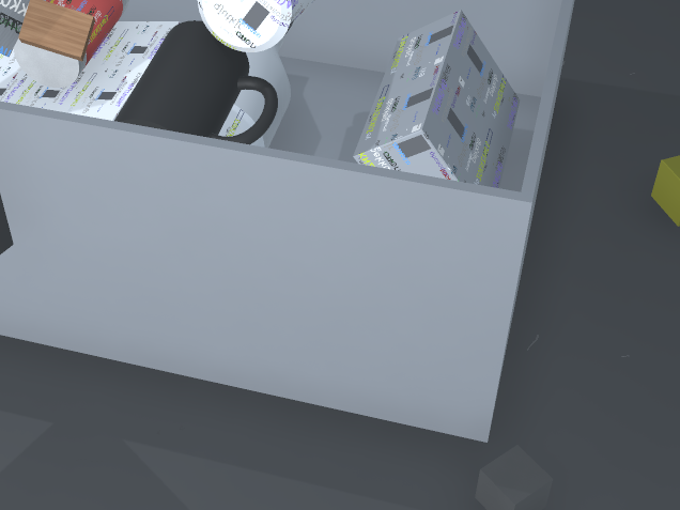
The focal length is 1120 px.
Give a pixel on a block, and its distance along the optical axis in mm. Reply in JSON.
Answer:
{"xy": [57, 29], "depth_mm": 865}

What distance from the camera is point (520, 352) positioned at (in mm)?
826

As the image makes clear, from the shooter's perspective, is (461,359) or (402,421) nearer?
(461,359)

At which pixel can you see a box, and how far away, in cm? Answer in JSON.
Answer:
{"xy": [442, 108], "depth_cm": 85.0}

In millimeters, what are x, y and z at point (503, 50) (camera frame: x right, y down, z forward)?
(146, -183, 1015)

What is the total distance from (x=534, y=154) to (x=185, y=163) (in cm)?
20.1

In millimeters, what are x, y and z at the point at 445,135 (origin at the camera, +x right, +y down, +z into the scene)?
(79, -89, 842)

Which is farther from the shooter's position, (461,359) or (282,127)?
(282,127)

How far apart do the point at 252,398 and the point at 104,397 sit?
0.345 ft

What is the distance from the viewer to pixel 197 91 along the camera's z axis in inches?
30.94

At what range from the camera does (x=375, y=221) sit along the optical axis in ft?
2.14

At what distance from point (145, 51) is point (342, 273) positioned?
1.114 ft

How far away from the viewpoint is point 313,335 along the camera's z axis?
0.74 m

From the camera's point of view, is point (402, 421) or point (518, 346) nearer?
point (402, 421)

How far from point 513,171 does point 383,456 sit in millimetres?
315

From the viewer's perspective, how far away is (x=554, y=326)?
84.4 cm

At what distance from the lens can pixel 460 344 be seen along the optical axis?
2.318ft

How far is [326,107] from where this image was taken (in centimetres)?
102.4

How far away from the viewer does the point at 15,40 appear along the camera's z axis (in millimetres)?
873
